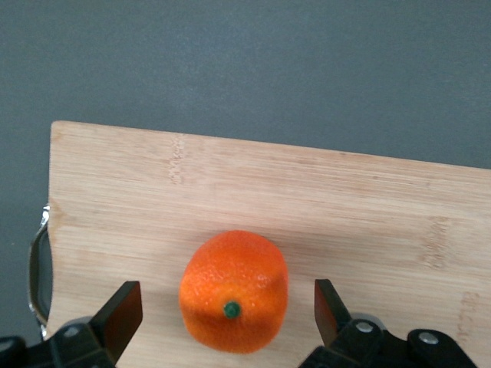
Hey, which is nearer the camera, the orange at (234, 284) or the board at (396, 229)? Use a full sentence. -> Of the orange at (234, 284) and the board at (396, 229), the shallower in depth is the orange.
